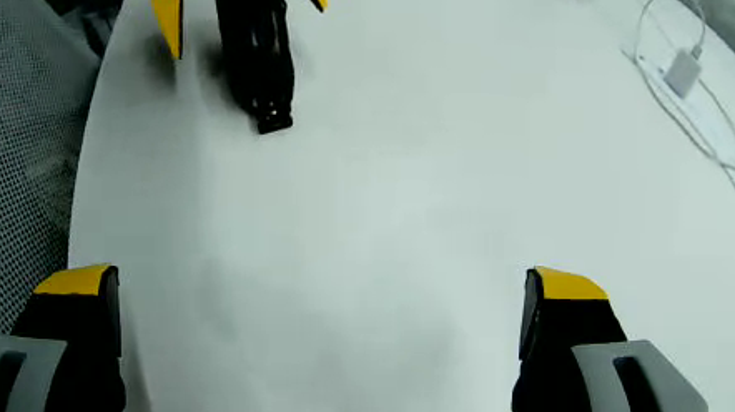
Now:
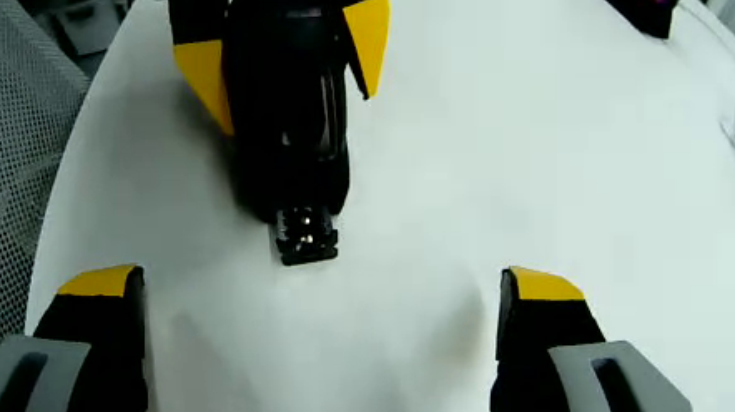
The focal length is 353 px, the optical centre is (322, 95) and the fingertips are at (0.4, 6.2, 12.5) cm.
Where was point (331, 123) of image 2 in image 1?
[284, 36]
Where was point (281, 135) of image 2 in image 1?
[252, 36]
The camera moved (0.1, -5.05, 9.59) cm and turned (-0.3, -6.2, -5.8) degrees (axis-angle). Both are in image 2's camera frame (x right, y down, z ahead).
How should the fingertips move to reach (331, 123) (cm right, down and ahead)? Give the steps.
Match in image 1: (284, 36)
Lens distortion: small
Without the rotation = (284, 36) rotated by (0.3, 6.2, 5.8) degrees = (328, 33)
Shift in y = 33 - 123 = -90 px
Pixels from centre = 33 - 95 = -62 px
Depth = (focal length * move down - pixels from centre * move ahead) / shift = (353 * (-5.05) - (-62) * 9.59) / (-90) = (-1782.65 - (-594.58)) / (-90) = -1188.07 / (-90) = 13.2 cm
Right of the camera = (x - centre x) * depth / focal length = (331 - 322) * 13.2 / 353 = 0.3 cm
Down from the camera = (y - centre y) * depth / focal length = (123 - 95) * 13.2 / 353 = 1.0 cm
From the fingertips = (right, down, depth) - fingertips = (0.3, 1.0, 13.2) - (0.4, 6.2, 12.5) = (-0.1, -5.2, 0.7) cm
If I closed now, would that point be between the fingertips? no
